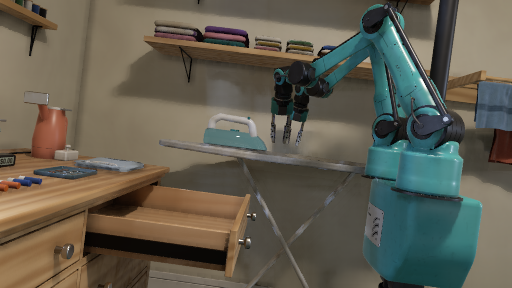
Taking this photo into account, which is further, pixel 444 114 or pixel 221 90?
pixel 221 90

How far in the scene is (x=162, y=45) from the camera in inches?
72.79

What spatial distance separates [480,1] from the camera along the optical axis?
6.651 feet

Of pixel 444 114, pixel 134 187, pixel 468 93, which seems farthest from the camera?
pixel 468 93

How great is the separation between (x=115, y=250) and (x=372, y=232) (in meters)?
0.717

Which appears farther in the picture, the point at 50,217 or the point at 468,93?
the point at 468,93

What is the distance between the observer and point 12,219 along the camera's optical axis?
2.116ft

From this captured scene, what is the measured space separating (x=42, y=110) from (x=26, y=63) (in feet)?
1.335

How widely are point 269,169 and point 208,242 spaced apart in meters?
1.118

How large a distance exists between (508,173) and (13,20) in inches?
90.53

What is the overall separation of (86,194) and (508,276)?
6.793 ft

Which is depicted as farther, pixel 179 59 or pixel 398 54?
pixel 179 59

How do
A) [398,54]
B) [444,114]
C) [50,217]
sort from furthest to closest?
[398,54]
[444,114]
[50,217]

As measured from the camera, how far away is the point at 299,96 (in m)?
1.792

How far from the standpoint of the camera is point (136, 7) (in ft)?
6.875

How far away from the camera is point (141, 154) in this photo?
2111 mm

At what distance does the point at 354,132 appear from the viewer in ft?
6.776

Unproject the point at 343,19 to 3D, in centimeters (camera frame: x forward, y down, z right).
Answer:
(205.6, -62.3, 43.8)

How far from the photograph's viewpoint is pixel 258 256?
82.59 inches

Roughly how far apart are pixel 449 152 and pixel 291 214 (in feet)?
3.898

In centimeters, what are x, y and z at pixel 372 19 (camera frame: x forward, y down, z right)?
(113.9, -34.5, 32.3)

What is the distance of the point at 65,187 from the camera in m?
0.937

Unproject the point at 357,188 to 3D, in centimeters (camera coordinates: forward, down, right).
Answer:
(207.1, 22.4, 51.2)
